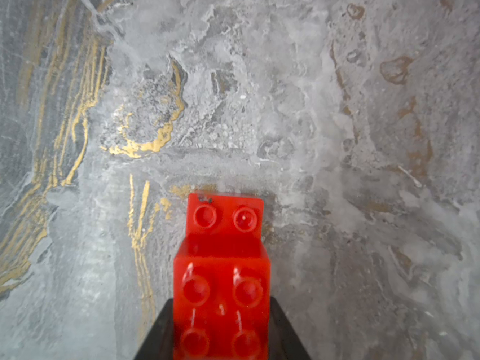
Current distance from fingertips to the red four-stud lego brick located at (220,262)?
2.7 cm.
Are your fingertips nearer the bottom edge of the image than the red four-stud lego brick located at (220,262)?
Yes.
